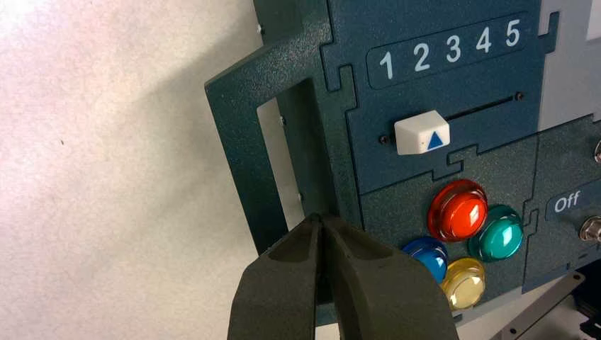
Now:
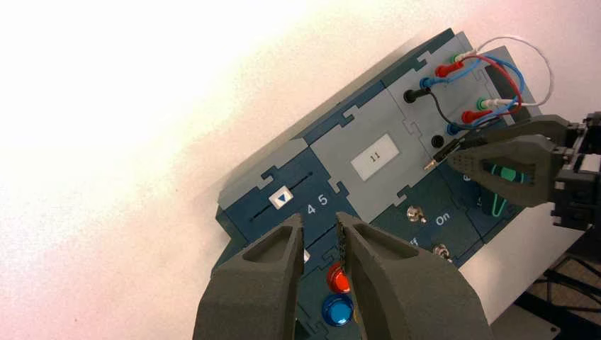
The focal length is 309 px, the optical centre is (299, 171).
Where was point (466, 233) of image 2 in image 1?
out of view
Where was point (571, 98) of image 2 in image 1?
out of view
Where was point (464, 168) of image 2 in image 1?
out of view
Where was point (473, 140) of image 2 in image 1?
out of view
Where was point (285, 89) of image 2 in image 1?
out of view
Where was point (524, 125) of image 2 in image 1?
out of view
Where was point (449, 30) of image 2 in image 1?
out of view
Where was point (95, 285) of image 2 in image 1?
out of view
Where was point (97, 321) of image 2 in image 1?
out of view
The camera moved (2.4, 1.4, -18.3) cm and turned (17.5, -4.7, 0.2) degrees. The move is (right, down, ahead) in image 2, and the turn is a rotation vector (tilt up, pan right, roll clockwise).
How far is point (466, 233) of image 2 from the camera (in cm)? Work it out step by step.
Match in image 1: out of view, so can't triangulate
Depth ≈ 33.9 cm
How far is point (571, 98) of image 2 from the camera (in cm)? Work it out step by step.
Match in image 1: out of view, so can't triangulate
Depth ≈ 47.5 cm
